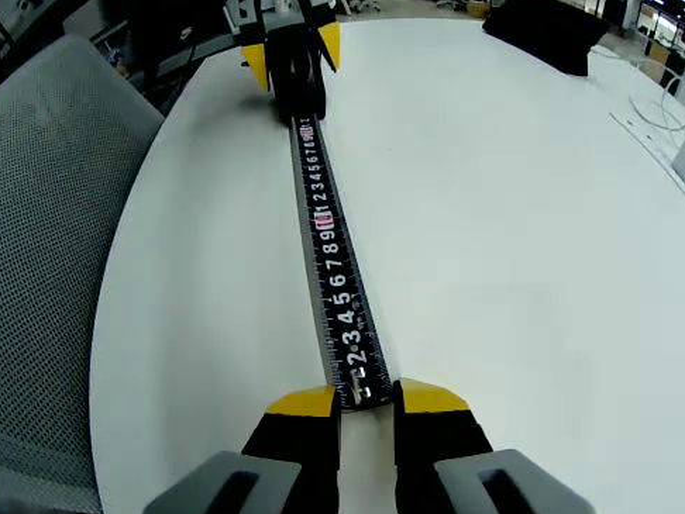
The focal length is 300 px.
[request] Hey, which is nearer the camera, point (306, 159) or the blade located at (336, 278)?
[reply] blade located at (336, 278)
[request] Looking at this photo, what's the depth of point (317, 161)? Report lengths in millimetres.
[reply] 202
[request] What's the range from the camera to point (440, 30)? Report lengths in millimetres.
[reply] 419
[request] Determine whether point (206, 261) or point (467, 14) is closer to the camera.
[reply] point (206, 261)
